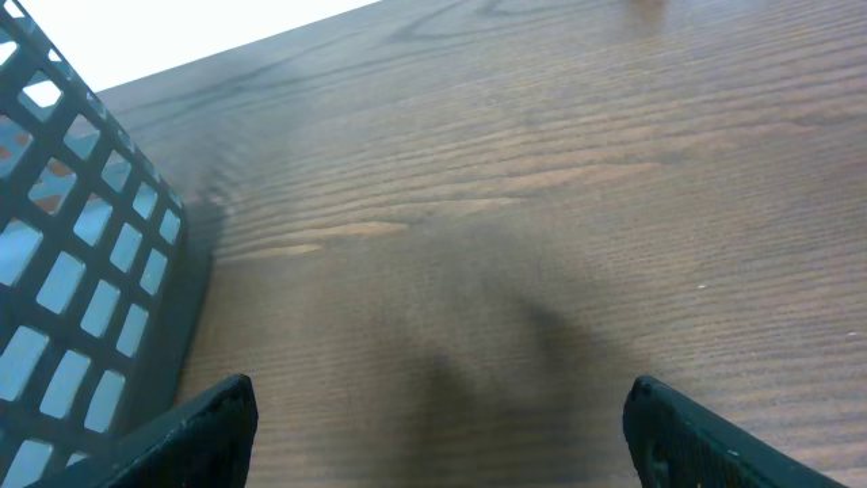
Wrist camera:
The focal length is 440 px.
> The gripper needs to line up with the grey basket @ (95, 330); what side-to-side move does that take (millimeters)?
Left by 154mm
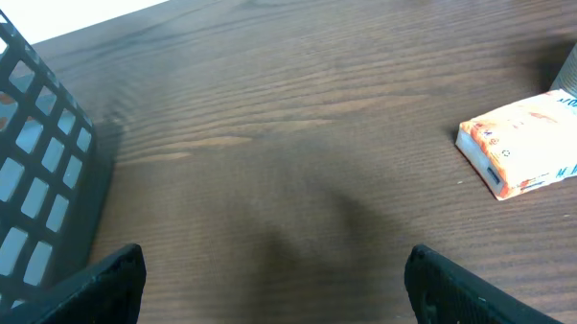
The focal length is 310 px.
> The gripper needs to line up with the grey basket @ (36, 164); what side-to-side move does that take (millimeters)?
Left by 160mm
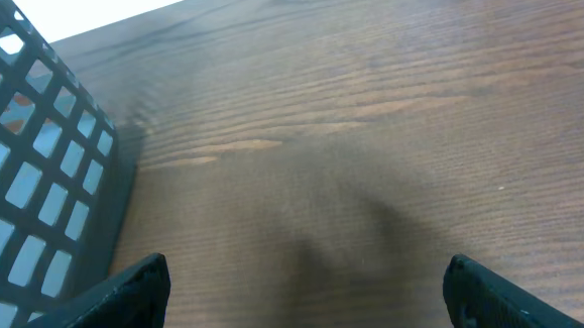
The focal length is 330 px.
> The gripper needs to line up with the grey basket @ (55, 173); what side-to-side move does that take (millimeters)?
Left by 157mm
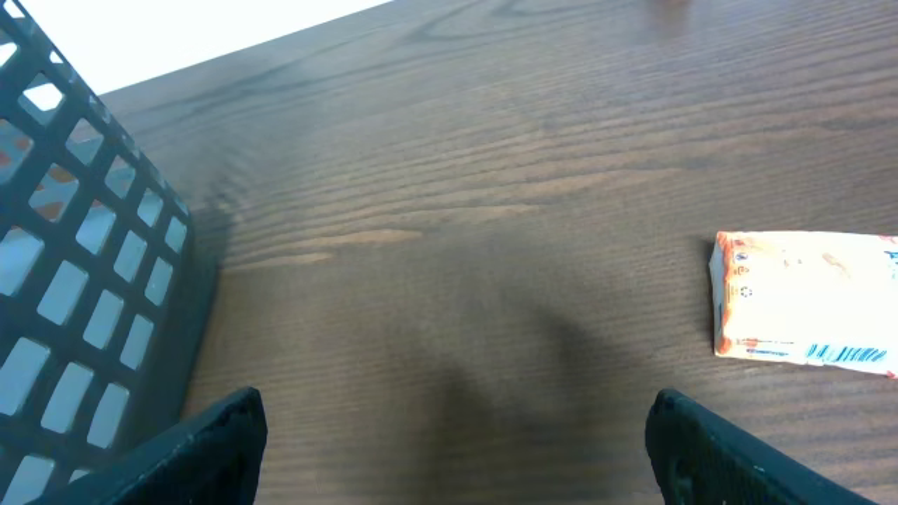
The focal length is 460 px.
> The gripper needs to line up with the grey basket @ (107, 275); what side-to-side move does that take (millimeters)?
Left by 157mm
